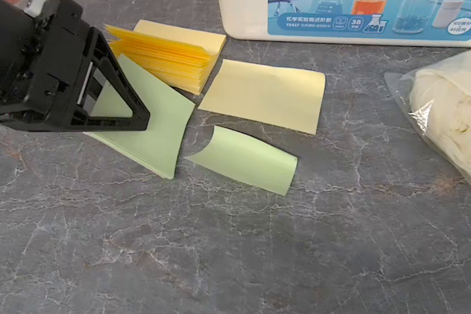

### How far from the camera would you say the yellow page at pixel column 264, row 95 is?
About 33.9 cm

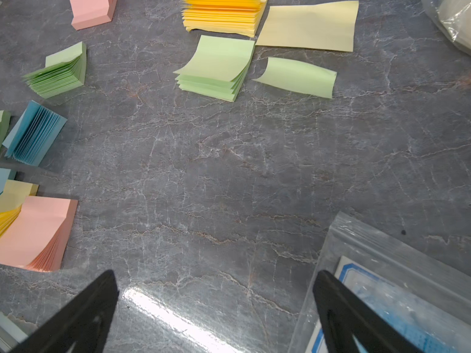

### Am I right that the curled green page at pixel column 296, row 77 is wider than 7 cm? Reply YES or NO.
NO

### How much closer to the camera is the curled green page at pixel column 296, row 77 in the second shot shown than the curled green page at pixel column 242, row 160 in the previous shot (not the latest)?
7.2 cm

